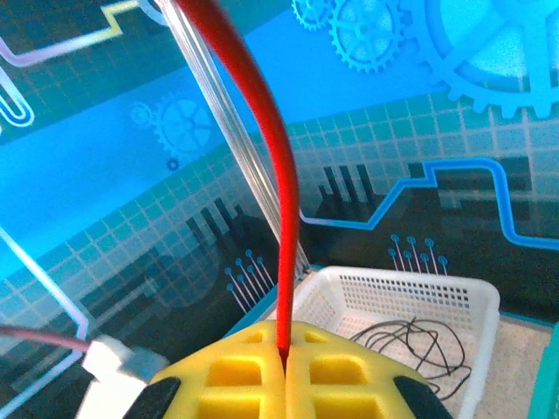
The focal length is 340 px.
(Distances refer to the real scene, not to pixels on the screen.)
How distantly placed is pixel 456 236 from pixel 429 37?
1.083ft

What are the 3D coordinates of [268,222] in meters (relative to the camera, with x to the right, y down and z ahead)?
(-0.033, 0.025, 0.933)

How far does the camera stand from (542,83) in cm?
39.4

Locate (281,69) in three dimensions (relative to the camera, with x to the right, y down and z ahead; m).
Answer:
(0.002, -0.276, 0.655)

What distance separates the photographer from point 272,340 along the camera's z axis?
79 mm

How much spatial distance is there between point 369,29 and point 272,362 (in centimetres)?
53.9

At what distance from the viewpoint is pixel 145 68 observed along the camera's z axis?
2.329 ft

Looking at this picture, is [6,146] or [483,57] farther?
[6,146]

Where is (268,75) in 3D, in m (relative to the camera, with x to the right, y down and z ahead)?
(-0.025, -0.277, 0.687)

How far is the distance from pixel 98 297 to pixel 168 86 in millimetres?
464

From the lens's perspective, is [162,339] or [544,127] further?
[162,339]

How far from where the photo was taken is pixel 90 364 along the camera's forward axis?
232 millimetres

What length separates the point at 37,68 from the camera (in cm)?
59.4

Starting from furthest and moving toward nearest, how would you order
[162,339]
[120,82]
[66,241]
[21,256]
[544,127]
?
[162,339] > [120,82] > [66,241] > [21,256] > [544,127]

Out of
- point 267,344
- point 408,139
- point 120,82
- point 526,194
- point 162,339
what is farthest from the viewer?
point 162,339

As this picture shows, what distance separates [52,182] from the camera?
0.619 m

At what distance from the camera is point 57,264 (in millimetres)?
630

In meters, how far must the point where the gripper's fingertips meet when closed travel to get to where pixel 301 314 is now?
0.611

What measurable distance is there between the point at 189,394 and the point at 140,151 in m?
0.729

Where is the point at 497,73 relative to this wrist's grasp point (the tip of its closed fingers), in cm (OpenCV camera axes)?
(26.7, -20.7, 32.6)

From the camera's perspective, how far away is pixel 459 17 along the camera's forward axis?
414 mm

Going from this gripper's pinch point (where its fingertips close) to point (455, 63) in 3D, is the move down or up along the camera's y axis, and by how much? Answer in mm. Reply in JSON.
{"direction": "up", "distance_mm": 232}

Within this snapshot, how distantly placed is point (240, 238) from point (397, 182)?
430 millimetres

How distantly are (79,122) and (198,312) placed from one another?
0.482 meters

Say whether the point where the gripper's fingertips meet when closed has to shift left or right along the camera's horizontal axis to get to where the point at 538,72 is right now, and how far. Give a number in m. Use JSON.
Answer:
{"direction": "right", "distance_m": 0.297}

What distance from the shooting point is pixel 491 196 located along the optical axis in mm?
511
